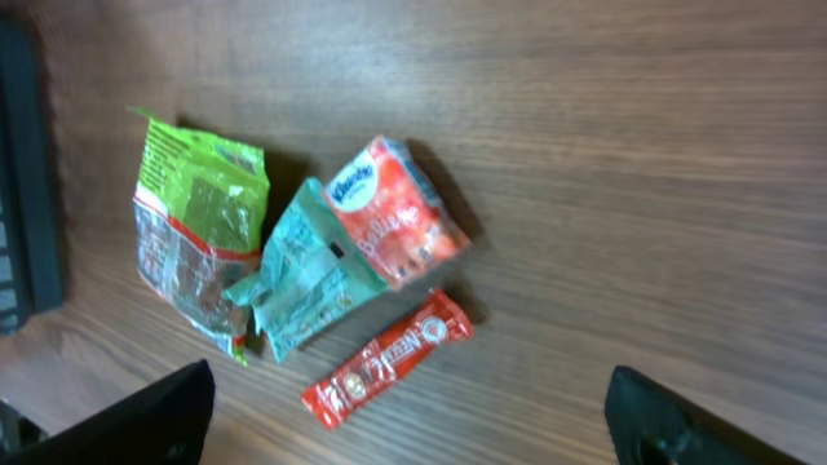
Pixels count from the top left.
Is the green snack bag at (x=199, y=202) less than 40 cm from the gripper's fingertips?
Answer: Yes
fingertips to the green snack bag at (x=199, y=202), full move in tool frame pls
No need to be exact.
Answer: Left: 15 cm; down: 3 cm; forward: 20 cm
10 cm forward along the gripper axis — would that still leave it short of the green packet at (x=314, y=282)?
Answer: Yes
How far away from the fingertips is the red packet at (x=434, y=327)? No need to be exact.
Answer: 14 cm
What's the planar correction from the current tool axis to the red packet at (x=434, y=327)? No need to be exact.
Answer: Right: 1 cm; down: 7 cm
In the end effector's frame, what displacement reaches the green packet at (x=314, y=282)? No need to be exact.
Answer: Left: 6 cm; down: 6 cm; forward: 14 cm
